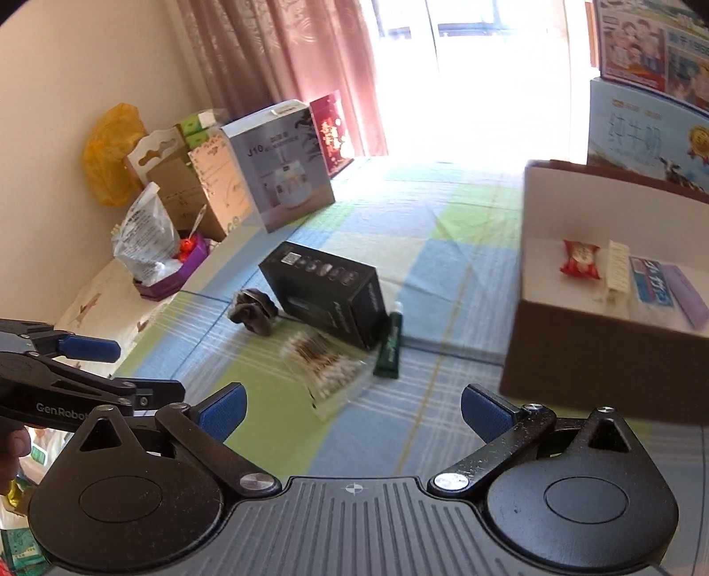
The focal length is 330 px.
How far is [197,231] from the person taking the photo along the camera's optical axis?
1.109 metres

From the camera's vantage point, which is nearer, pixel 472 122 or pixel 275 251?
pixel 275 251

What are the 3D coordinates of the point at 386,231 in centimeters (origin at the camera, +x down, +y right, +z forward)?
(-10.9, 4.7, 47.1)

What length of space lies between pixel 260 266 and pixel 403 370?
0.182 metres

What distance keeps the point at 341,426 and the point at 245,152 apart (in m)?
0.399

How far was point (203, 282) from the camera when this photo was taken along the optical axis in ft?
1.605

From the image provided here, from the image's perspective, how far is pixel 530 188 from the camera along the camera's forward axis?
343mm

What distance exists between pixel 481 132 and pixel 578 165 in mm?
1380

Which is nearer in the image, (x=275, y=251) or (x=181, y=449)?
(x=181, y=449)

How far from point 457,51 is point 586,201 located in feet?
4.479

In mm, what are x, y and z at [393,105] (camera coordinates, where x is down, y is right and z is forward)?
(-916, 182, 1303)

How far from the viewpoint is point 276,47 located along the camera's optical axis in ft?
3.837

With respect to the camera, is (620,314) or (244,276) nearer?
(620,314)

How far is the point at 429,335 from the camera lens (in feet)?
1.081

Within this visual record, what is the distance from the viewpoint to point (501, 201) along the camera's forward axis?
46.9cm

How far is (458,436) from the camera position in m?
0.251

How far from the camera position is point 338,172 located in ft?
2.133
